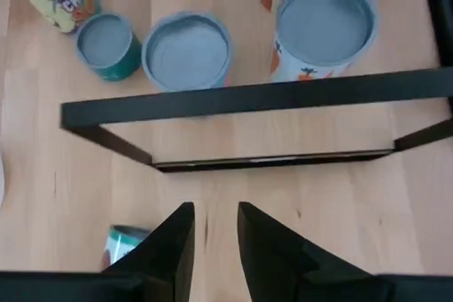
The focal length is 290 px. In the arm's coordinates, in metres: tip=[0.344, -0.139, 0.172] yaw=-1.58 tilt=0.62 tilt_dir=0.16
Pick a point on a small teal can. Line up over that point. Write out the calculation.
Small teal can: pixel (109, 47)
Going straight down, the gripper lands at: (220, 228)
Error right in the image ~ -0.111 m
Error up in the image ~ 0.184 m
Image right, in the arm's axes = (cos(yaw), sin(yaw)) = (cos(-1.58), sin(-1.58)) = (-0.009, -1.000)
Image up, in the arm's axes = (-sin(yaw), cos(yaw)) = (1.000, -0.009)
Move = error right * image right + error up * image up = -0.111 * (-0.009, -1.000) + 0.184 * (1.000, -0.009) = (0.185, 0.109) m
Goal = tip + move = (0.344, -0.139) + (0.185, 0.109) = (0.529, -0.030) m
Distance to move = sqrt(0.185**2 + 0.109**2) = 0.215 m
Already lined up (within 0.02 m)? 0.215 >= 0.02, so no
